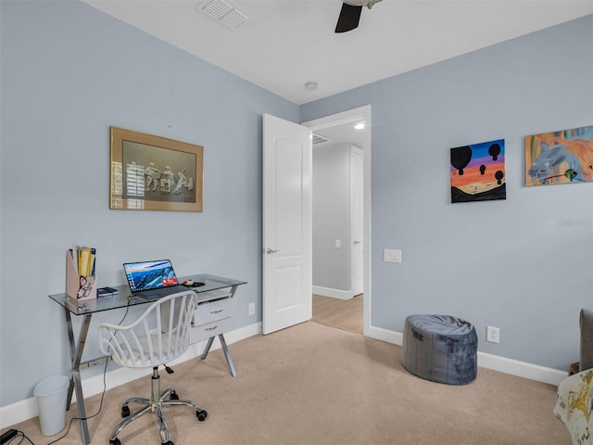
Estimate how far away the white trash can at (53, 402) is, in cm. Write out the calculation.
Edges: (53, 375), (47, 436)
Physical span: about 35.6 cm
Apparent span = sqrt((53 - 47)^2 + (436 - 375)^2) = 61 px
Focal length: about 310 px
Distance from the camera = focal length * physical span / apparent span = 310 * 35.6 / 61 = 180.9 cm
